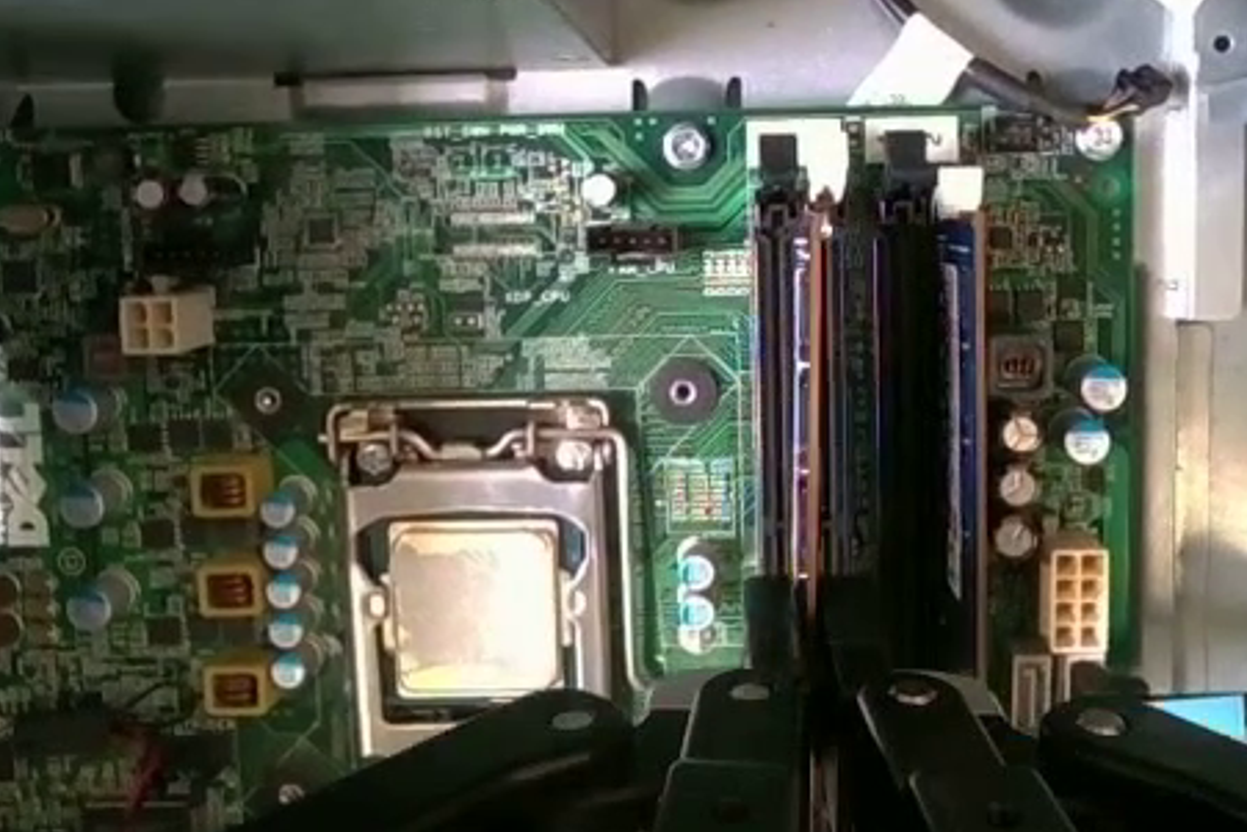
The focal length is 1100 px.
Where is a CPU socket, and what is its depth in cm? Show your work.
Location: (485, 504)
Opposite edges: (350, 582), (625, 552)
Size in pixels = sqrt((625 - 350)^2 + (582 - 552)^2) = 277 px
Actual size ≈ 4.9 cm
Distance = focal length * actual size / size in pixels = 1100 * 4.9 / 277 = 19.5 cm
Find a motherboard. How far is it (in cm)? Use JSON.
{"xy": [269, 451], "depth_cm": 19.6}
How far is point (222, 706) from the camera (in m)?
0.196
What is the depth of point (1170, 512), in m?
0.209
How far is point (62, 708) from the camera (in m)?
0.201
